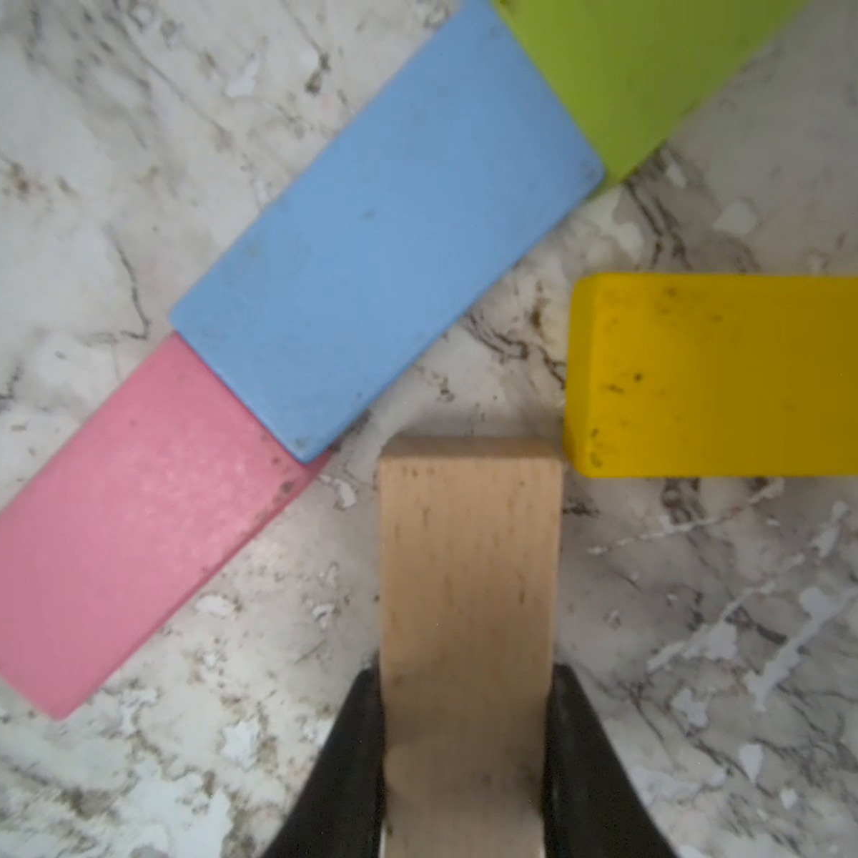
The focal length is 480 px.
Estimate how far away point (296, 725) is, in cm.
9.9
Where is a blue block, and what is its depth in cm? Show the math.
Position in the image: (460, 165)
Edge pixels: (227, 385), (544, 81)
Span in pixels = √((544 - 227)² + (385 - 81)²) = 439 px
True span ≈ 6.0 cm
Distance = focal length × true span / span in pixels = 480 × 6.0 / 439 = 6.6 cm
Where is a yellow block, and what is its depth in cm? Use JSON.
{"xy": [727, 377], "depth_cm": 7.5}
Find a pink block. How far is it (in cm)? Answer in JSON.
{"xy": [169, 480], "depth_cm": 7.3}
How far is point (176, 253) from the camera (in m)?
0.08
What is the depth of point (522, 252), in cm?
7.0
